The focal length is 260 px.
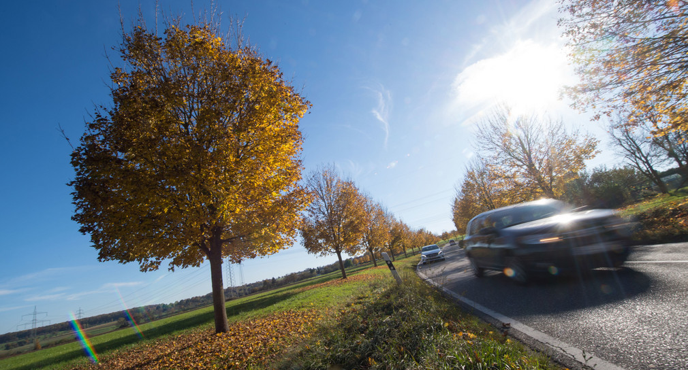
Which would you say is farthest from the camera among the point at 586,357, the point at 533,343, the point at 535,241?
the point at 535,241

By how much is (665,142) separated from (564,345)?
132ft

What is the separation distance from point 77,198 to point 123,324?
126 feet

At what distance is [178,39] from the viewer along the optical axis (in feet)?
23.1

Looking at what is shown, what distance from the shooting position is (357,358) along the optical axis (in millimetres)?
3135

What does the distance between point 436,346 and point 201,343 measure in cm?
640

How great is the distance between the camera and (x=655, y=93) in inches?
339

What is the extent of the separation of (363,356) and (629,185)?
46312mm

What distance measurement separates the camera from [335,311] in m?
6.46

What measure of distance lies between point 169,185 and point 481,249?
7.81 meters

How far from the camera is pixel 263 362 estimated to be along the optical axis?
4453 mm

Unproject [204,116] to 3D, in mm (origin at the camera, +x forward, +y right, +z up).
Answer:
(6461, -3434, 1688)

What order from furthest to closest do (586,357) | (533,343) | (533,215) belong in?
(533,215)
(533,343)
(586,357)

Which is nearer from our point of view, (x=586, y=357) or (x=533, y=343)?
(x=586, y=357)

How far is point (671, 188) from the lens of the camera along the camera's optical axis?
1366 inches

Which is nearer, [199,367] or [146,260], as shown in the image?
[199,367]

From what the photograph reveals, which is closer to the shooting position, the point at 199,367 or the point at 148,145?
the point at 199,367

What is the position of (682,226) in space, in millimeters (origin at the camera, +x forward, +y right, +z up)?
(6660, 8595, -1047)

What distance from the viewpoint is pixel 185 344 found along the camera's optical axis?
23.4 feet

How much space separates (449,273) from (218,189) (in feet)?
27.9

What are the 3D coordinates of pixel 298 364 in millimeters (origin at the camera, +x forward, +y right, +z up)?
(3516, -608, -2417)

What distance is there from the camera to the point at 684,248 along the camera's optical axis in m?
5.31

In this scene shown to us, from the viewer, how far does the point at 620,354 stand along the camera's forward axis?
7.27ft
